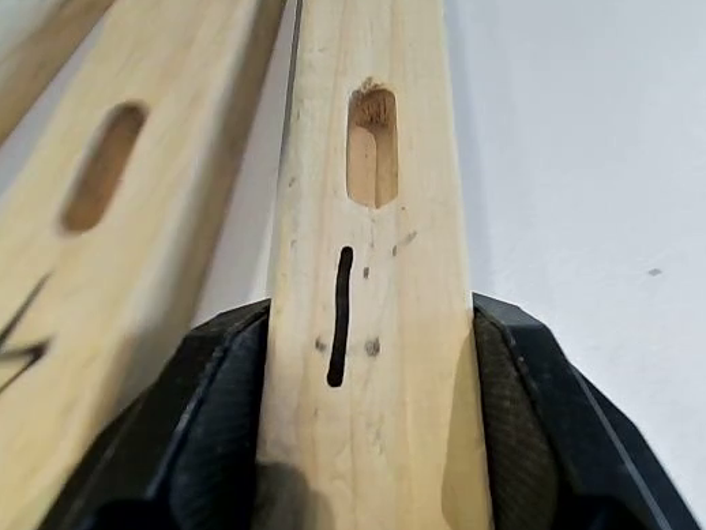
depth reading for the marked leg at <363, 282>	8 cm
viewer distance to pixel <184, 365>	6 cm
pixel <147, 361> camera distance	8 cm
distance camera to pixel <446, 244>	9 cm
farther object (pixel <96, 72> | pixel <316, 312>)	pixel <96, 72>
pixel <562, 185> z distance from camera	12 cm
